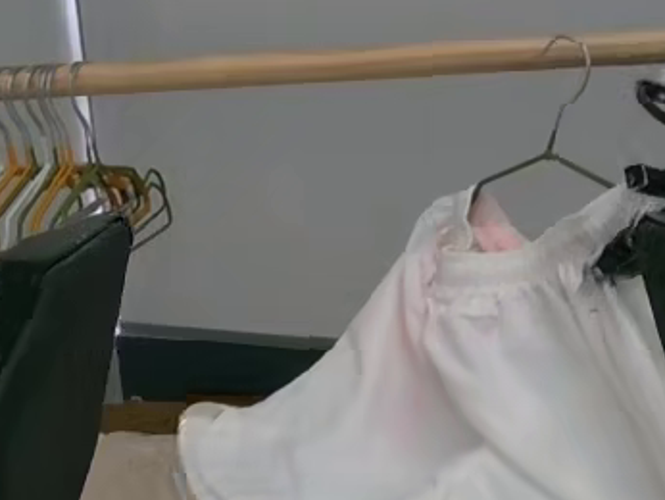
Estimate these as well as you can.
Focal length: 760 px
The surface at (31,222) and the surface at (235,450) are 0.241 metres apart.
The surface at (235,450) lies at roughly 0.571 metres from the camera.
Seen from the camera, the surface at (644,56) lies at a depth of 0.593 metres.
